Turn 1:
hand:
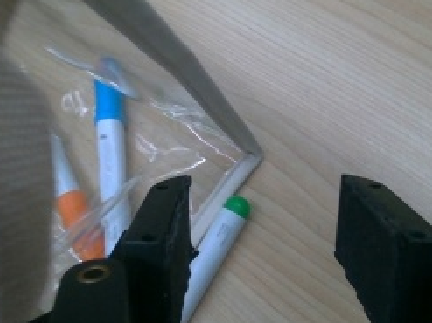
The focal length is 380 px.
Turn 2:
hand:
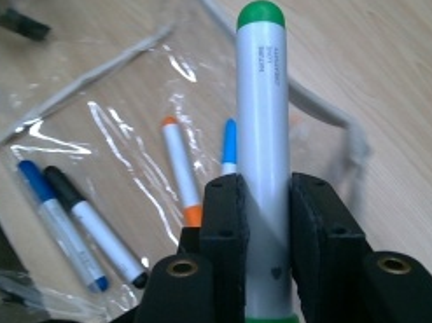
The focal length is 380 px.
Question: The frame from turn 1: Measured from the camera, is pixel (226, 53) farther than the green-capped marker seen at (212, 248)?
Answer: yes

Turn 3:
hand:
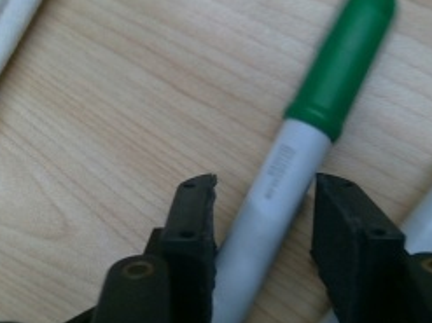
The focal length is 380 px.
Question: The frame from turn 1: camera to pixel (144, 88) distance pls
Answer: 24.9 centimeters, roughly.

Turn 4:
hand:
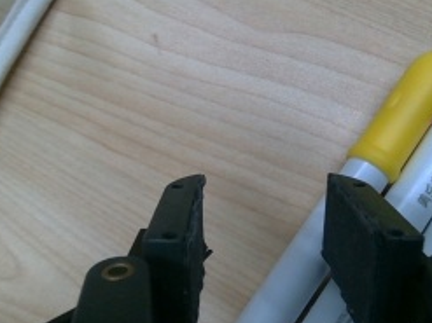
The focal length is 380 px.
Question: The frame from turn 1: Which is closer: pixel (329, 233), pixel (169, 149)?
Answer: Pixel (329, 233) is in front.

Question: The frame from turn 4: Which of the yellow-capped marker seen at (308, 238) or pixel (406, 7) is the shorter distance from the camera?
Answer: The yellow-capped marker seen at (308, 238) is nearer the lens.

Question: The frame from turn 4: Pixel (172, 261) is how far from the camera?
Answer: Somewhere near 7.0 centimeters.

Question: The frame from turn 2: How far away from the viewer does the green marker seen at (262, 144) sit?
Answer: 10.6 centimeters, roughly.

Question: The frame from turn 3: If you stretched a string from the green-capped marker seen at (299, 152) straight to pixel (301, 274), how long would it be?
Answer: approx 3.7 centimeters

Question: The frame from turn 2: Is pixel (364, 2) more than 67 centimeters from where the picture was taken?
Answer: no

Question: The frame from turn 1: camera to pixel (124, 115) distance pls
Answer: 23.9 centimeters.

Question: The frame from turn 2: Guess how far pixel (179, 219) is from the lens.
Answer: It's about 33.1 centimeters away.

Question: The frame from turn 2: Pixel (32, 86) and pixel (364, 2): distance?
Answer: Roughly 35.2 centimeters.

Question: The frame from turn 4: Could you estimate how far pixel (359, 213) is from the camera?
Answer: Close to 7.4 centimeters.

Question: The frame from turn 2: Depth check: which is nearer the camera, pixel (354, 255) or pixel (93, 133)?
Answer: pixel (354, 255)

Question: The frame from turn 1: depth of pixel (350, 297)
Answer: Close to 18.6 centimeters.

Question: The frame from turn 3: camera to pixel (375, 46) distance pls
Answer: Pixel (375, 46) sits about 11.1 centimeters away.

